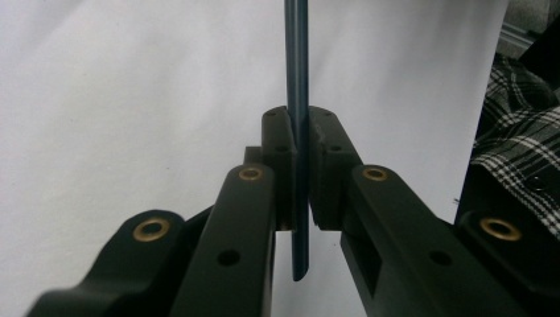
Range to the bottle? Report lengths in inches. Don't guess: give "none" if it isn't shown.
none
At which pixel can you see the plaid sleeve, and how far away, in inches? Don't guess: give "none" if it isn't shown.
x=522, y=157, 7.6 in
What depth does the camera see point x=189, y=127 at? Report lengths in inches.
6.6 in
Is the separation between point x=172, y=234 and the camera under 3.1 in? (Y/N)
Y
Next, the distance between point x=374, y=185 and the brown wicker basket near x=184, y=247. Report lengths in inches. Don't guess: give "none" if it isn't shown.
none
